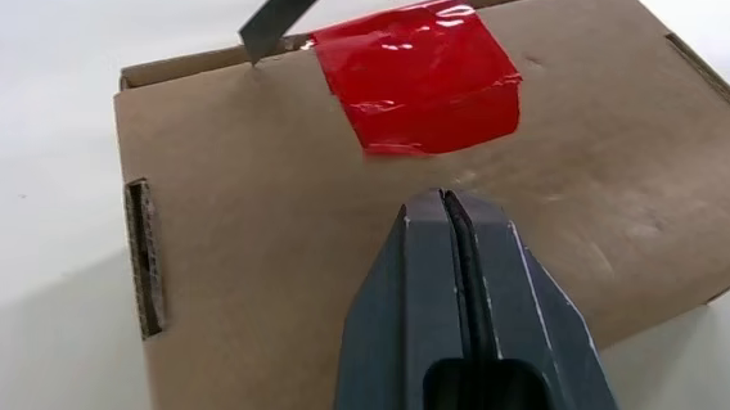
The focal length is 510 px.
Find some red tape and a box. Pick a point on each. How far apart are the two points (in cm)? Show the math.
Red tape: at (424, 84), depth: about 13.0 cm
Box: at (647, 185), depth: about 11.9 cm
Offset across the image: about 5.8 cm
Depth offset = 13.0 - 11.9 = 1.1 cm
Distance = sqrt(offset across the image^2 + depth offset^2) = sqrt(5.8^2 + 1.1^2) = 5.9 cm
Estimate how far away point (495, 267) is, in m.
0.067
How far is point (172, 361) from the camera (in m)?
0.088
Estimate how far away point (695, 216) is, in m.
0.115
